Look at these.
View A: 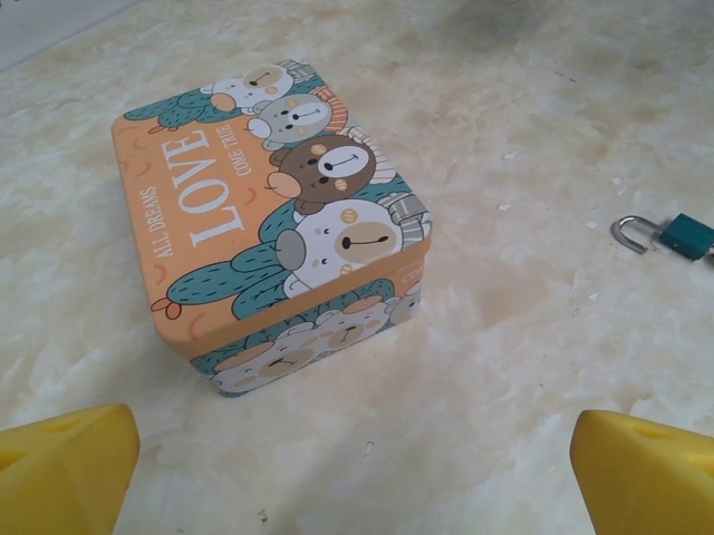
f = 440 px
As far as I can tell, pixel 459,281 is 26 centimetres from the camera.
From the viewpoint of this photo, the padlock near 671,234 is 26 centimetres away.
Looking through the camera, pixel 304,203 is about 21 centimetres away.
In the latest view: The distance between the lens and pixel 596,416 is 9 centimetres.
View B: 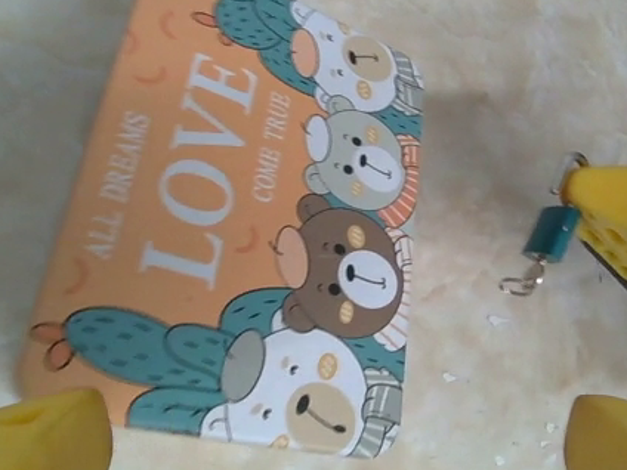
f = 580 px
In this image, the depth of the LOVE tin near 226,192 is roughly 20 centimetres.
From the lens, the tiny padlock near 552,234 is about 26 centimetres away.
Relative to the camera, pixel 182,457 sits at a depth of 25 centimetres.
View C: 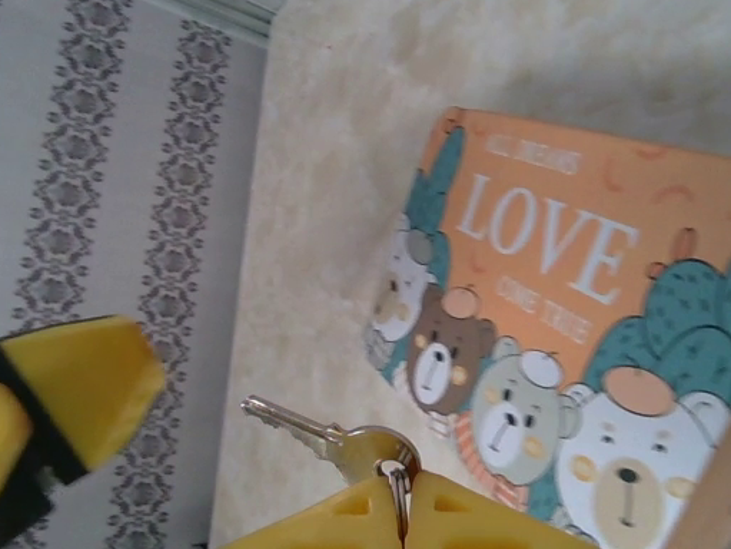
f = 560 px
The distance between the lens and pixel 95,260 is 71 centimetres.
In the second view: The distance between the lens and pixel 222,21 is 22 centimetres.
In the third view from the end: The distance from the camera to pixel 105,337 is 26 centimetres.
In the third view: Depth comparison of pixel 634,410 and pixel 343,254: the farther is pixel 343,254.
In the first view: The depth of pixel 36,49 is 48 centimetres.
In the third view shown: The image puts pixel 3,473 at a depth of 15 centimetres.
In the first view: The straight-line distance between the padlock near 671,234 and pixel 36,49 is 63 centimetres.
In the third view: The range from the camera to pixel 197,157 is 79 centimetres.
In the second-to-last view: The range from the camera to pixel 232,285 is 20 centimetres.
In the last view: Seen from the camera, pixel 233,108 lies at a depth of 82 centimetres.
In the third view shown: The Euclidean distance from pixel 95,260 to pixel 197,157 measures 19 centimetres.
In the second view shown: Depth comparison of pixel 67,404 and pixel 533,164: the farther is pixel 533,164.
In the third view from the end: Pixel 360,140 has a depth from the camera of 23 centimetres.
